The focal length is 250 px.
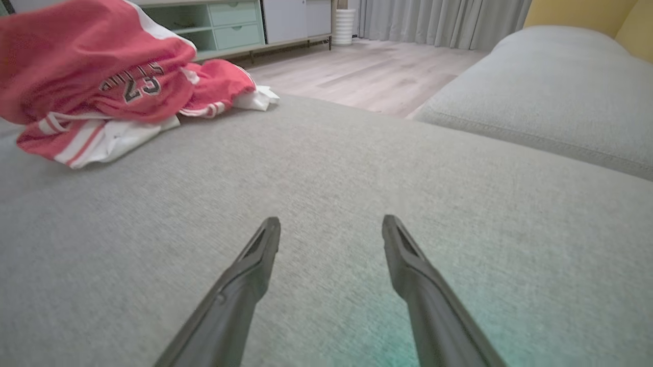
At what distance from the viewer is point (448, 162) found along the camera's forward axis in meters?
0.207

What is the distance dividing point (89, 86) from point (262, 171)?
17.8 cm

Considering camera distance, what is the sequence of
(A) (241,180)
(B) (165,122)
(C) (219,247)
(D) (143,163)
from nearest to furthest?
(C) (219,247) → (A) (241,180) → (D) (143,163) → (B) (165,122)

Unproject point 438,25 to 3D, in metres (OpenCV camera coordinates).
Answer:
(1.315, -2.109, 2.897)

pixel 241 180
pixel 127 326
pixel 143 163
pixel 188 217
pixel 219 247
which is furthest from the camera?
pixel 143 163

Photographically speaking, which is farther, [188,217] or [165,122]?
[165,122]

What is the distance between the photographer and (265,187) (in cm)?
18.3

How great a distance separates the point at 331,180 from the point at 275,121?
13.5 centimetres

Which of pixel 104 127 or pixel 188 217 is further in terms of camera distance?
pixel 104 127

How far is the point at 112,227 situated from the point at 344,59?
2.662m

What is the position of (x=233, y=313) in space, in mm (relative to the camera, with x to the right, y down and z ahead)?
(-25, 29, 67)

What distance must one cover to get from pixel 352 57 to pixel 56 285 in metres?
2.809

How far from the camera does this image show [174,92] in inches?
10.54

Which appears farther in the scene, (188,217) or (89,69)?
(89,69)

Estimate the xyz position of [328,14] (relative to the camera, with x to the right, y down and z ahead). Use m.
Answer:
(0.020, -1.933, 2.515)

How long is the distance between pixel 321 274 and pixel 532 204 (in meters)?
0.148

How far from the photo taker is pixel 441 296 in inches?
2.66

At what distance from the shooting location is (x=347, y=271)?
0.416 ft

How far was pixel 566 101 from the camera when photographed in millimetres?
401

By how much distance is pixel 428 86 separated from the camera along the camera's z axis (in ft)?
5.553

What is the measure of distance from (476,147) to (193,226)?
25.1cm

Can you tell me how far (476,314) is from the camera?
0.354 ft

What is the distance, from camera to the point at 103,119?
0.762 feet
